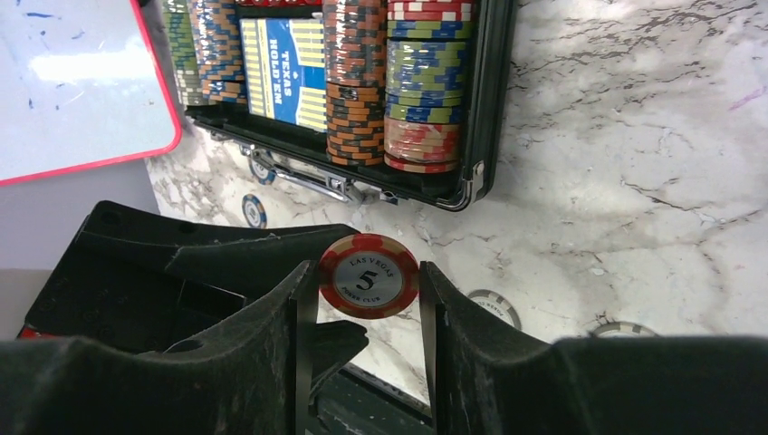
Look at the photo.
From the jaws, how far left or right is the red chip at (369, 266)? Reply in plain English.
Relative to the jaws, the side-to-side position of the red chip at (369, 266) is 0.1 cm left.

